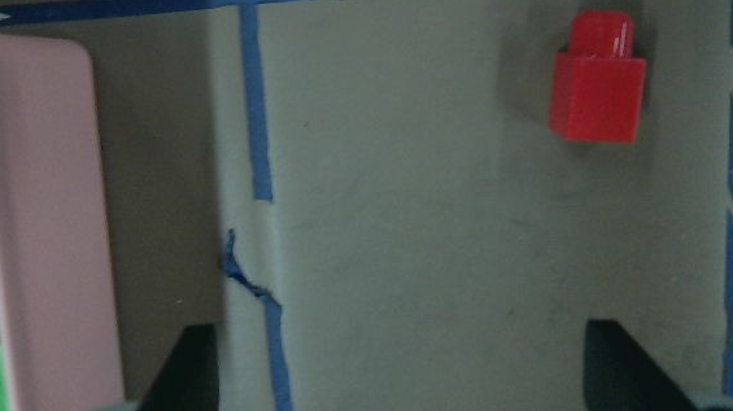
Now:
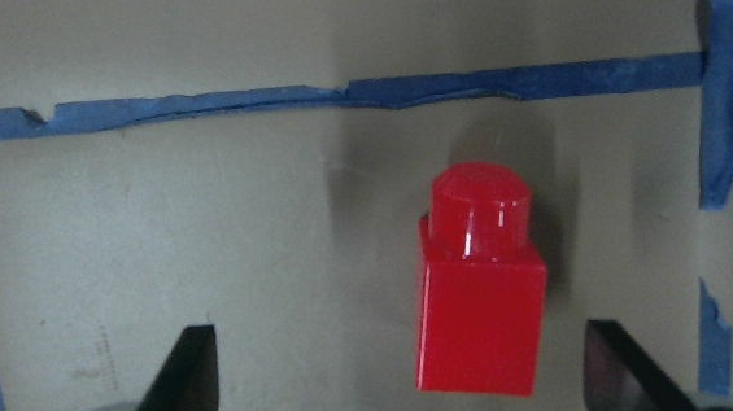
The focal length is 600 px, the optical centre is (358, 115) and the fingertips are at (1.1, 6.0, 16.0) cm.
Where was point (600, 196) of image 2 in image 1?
[669, 38]
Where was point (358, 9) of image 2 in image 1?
out of view
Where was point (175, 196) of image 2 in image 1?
[401, 38]
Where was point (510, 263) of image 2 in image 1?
[623, 58]
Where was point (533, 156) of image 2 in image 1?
[629, 11]
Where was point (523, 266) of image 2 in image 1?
[631, 59]
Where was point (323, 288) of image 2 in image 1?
[491, 99]
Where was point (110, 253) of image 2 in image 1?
[355, 76]
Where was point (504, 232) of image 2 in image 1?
[619, 42]
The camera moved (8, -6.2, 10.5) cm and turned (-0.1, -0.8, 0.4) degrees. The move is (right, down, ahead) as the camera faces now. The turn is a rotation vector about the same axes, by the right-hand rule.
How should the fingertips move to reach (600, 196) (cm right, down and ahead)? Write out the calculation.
Match in image 1: (669, 38)
Lens distortion: small
Without the rotation = (669, 38) rotated by (0.1, 0.8, -0.4) degrees = (679, 34)
Shift in y = 34 - 196 = -162 px
Pixels from centre = 34 - 115 = -81 px
Depth = (focal length * move down - pixels from centre * move ahead) / shift = (600 * (-6.2) - (-81) * 10.5) / (-162) = (-3720 - (-850.5)) / (-162) = -2869.5 / (-162) = 17.7 cm
Right of the camera = (x - centre x) * depth / focal length = (600 - 358) * 17.7 / 600 = 7.1 cm
Down from the camera = (y - centre y) * depth / focal length = (196 - 115) * 17.7 / 600 = 2.4 cm
Offset = (right, down, depth) - fingertips = (7.1, 2.4, 17.7) - (1.1, 6.0, 16.0) = (6.0, -3.6, 1.7) cm
Between the fingers? no
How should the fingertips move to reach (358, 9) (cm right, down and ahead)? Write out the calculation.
Match in image 1: out of view, so can't triangulate
Estimated depth ~ 17.0 cm
Right of the camera = (x - centre x) * depth / focal length = (358 - 358) * 17.0 / 600 = 0.0 cm
Down from the camera = (y - centre y) * depth / focal length = (9 - 115) * 17.0 / 600 = -3.0 cm
Offset = (right, down, depth) - fingertips = (0.0, -3.0, 17.0) - (1.1, 6.0, 16.0) = (-1.1, -9.0, 1.0) cm
Between the fingers? no
